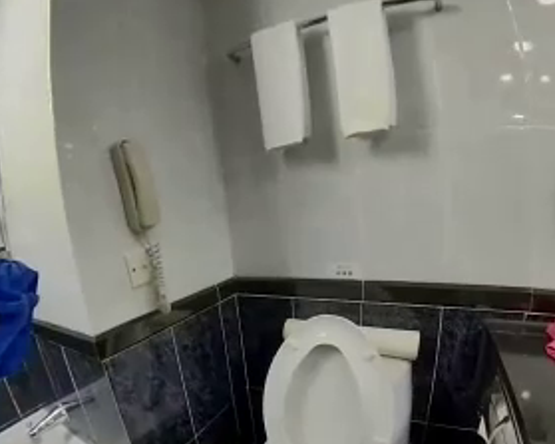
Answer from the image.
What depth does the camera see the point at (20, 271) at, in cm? 24.0cm
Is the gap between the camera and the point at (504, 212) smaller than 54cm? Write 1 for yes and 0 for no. 0
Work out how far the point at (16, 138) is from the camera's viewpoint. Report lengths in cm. 64.6cm
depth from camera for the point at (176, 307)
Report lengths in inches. 31.7in
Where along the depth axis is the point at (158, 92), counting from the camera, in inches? 32.3in
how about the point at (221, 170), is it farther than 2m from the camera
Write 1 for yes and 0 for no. 0
